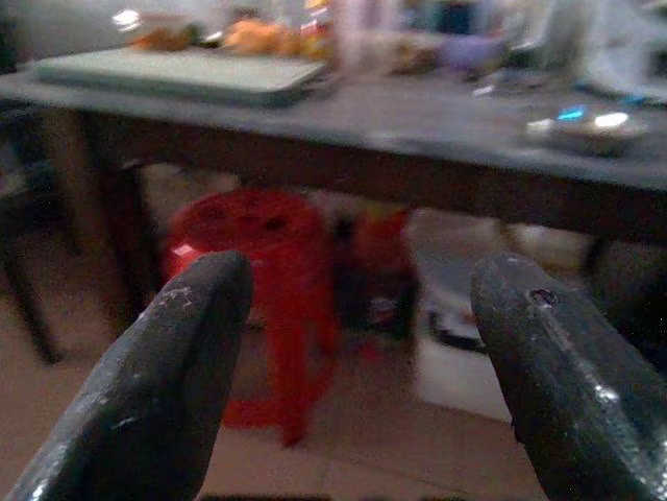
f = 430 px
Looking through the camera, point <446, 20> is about 894 millimeters away.
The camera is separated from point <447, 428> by 910 millimeters.
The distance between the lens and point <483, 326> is 97 millimeters.
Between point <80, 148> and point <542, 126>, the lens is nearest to point <542, 126>.
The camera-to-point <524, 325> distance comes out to 74 millimeters.
